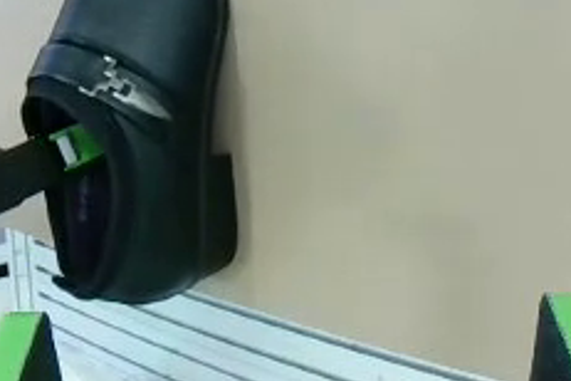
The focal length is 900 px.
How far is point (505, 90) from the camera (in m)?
0.39
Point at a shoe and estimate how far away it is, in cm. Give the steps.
Position in the image: (129, 60)
Edge pixels: (36, 63), (221, 57)
Apparent size = sqrt((221 - 36)^2 + (63 - 57)^2) = 185 px
Real size: about 10.1 cm
Distance = focal length * real size / apparent size = 900 * 10.1 / 185 = 49.1 cm
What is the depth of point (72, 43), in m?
0.48
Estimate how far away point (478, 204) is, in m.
0.40
